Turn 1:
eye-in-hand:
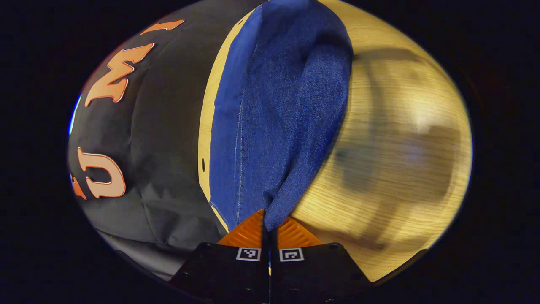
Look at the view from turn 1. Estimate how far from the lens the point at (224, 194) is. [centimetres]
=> about 26.0 cm
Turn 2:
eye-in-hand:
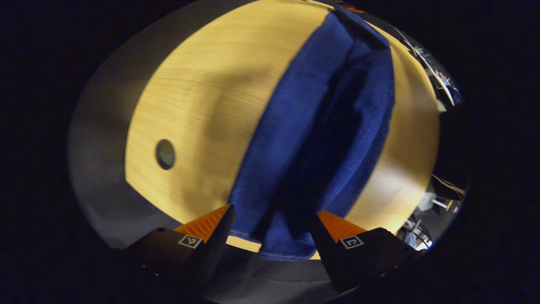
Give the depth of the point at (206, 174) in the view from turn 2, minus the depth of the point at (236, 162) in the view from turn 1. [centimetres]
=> -3.8 cm
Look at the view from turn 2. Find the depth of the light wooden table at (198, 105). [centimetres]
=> about 15.2 cm
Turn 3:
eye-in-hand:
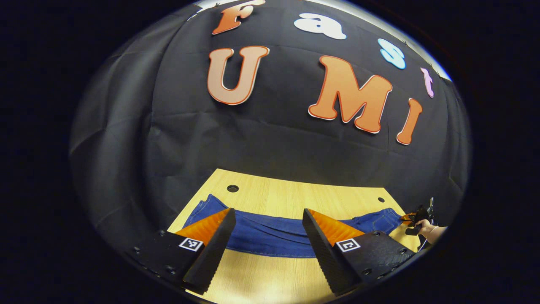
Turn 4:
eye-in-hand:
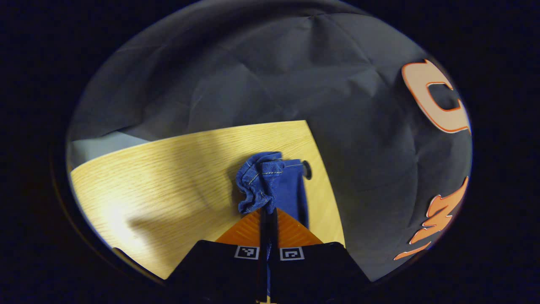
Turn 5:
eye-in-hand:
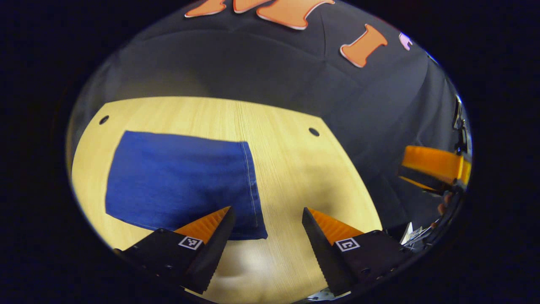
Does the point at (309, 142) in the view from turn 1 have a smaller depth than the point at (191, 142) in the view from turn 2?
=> yep
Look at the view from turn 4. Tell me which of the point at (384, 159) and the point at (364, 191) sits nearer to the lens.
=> the point at (384, 159)
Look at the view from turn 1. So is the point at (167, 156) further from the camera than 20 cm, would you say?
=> yep
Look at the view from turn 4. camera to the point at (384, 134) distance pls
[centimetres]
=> about 33.2 cm
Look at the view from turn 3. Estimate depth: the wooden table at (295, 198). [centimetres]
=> about 63.4 cm
